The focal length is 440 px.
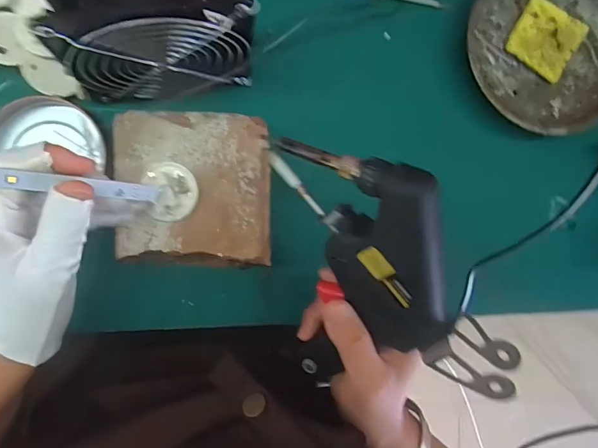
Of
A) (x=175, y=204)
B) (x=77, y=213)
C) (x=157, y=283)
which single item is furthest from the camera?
(x=157, y=283)

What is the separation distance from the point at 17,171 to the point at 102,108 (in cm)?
13.2

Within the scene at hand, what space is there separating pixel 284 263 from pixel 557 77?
0.286m

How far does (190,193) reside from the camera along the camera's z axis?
0.290 meters

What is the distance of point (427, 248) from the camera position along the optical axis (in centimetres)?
23.0

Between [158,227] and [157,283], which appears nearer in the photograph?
[158,227]

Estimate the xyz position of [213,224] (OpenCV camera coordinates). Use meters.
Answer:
(-0.059, 0.000, 0.299)

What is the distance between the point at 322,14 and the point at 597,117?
0.249 meters

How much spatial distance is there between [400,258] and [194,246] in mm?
140

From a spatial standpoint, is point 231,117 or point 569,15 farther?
point 569,15

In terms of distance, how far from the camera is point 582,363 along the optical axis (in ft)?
1.634

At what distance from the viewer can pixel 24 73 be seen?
0.995 ft

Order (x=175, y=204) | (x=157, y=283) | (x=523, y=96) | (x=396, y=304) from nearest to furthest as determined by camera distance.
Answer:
(x=396, y=304) → (x=175, y=204) → (x=157, y=283) → (x=523, y=96)

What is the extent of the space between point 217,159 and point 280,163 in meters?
0.057

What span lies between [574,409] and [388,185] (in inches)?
18.24

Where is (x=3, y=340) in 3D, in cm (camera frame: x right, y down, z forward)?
(-15.6, 6.1, 22.6)

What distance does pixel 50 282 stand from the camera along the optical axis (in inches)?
8.85

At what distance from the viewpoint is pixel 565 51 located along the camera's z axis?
387 millimetres

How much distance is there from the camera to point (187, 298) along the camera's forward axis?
0.342m

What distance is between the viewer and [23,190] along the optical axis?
0.728 feet

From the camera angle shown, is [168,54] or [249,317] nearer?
[168,54]

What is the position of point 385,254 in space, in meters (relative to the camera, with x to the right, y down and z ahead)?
(0.047, 0.016, 0.240)

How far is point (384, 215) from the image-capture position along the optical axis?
9.07 inches
